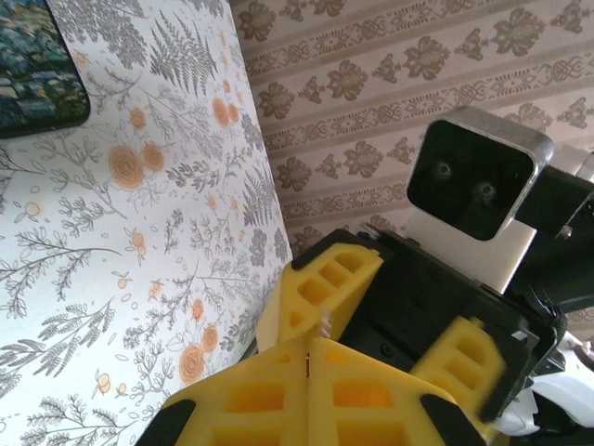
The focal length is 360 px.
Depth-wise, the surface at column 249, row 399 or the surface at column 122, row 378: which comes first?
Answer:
the surface at column 249, row 399
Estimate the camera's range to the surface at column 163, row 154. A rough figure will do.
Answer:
37 centimetres
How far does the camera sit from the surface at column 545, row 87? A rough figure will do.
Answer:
56 centimetres
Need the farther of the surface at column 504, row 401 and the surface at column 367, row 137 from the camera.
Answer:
the surface at column 367, row 137
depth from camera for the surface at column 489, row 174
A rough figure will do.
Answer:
13 centimetres
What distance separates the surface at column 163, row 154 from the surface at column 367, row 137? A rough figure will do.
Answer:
39 centimetres
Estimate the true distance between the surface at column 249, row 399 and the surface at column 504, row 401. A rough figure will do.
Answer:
8 centimetres
